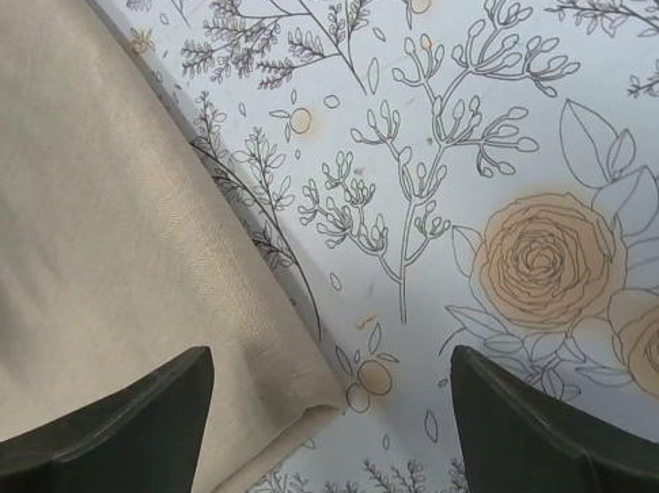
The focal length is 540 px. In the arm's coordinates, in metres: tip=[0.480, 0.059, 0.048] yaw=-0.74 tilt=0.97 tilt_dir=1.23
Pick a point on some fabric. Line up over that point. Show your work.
Fabric: pixel (79, 250)
Where the gripper would land: (379, 347)
Offset right in the picture ≈ -0.159 m
Offset up in the picture ≈ 0.038 m
Picture right, in the arm's axes = (cos(yaw), sin(yaw)) = (cos(-0.74), sin(-0.74)) = (0.738, -0.674)
Picture up, in the arm's axes = (-sin(yaw), cos(yaw)) = (0.674, 0.738)
Move = offset right × picture right + offset up × picture up = -0.159 × (0.738, -0.674) + 0.038 × (0.674, 0.738) = (-0.092, 0.135) m
Goal = tip + move = (0.480, 0.059) + (-0.092, 0.135) = (0.388, 0.194) m
Length of the move = √((-0.092)² + 0.135²) = 0.163 m
Lined up to begin with (within 0.02 m)? 0.163 ≥ 0.02, so no
